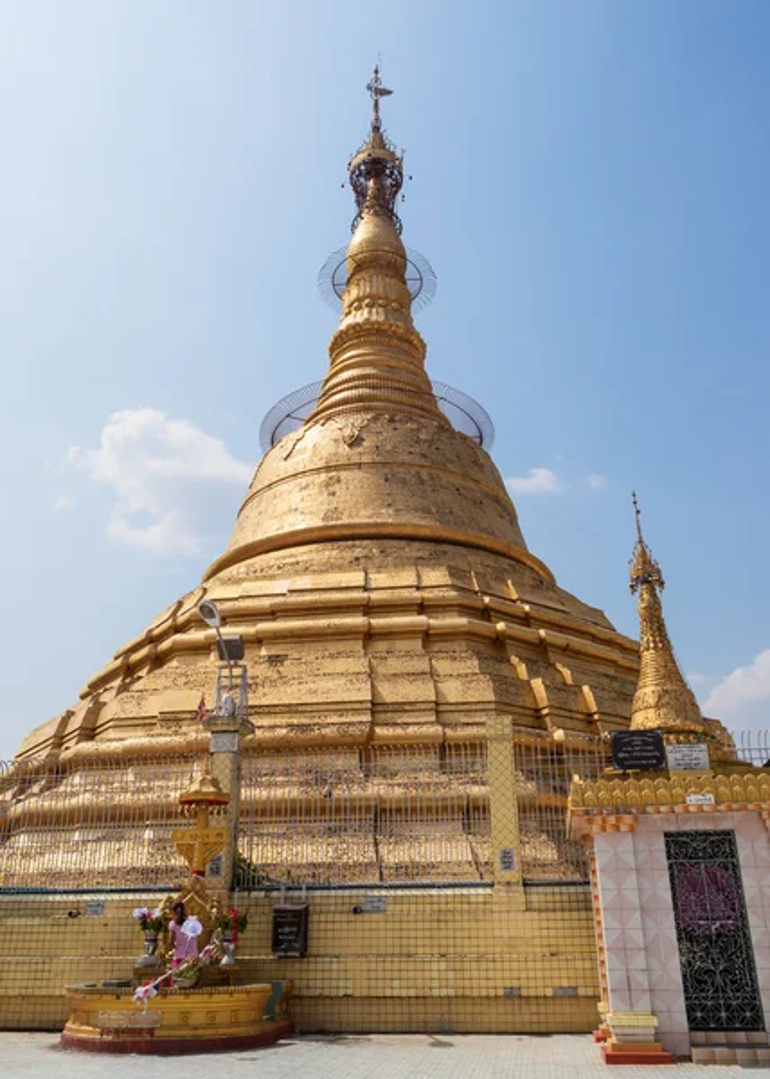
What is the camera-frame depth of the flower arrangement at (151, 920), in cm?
940.6
